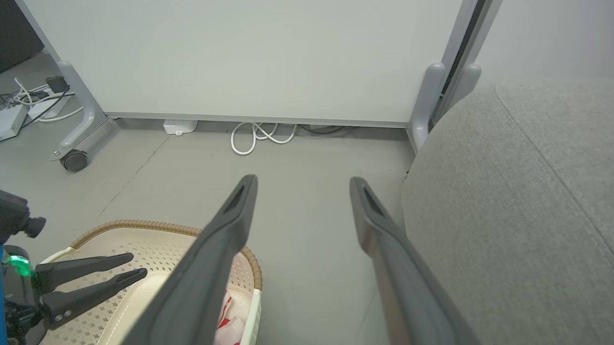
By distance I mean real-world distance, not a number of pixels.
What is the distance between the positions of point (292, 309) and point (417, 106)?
0.543 metres

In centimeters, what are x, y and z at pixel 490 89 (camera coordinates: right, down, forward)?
(21.6, -9.5, 26.2)

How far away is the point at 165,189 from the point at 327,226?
0.416 metres

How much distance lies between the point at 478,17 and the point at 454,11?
5.3 centimetres

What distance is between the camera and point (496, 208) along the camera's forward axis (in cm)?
18.5

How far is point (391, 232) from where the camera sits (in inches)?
2.93

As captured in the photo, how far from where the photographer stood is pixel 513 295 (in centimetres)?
15.2

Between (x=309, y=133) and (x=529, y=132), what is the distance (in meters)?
0.575

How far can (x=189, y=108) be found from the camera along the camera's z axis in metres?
0.667

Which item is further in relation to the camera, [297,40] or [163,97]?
[163,97]

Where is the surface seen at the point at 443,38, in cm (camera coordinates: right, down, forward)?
(29.1, -27.6, 47.4)

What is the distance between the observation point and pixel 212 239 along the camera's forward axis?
0.238 ft

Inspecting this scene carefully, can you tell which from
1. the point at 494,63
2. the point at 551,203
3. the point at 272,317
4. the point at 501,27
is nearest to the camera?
the point at 551,203

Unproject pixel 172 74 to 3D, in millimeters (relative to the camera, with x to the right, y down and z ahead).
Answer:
(-340, -250, 595)

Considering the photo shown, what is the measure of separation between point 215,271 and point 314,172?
1.832 feet

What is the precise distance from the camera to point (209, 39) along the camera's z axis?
52.3cm

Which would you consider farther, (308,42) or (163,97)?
(163,97)

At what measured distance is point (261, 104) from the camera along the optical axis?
0.635m

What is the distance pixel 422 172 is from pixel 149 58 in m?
0.666

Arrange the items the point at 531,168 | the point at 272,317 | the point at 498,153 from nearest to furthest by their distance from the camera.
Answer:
the point at 531,168 → the point at 498,153 → the point at 272,317

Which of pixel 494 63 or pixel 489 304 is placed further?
pixel 494 63

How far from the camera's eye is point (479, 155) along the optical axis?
0.221 meters

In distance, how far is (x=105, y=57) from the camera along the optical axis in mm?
577
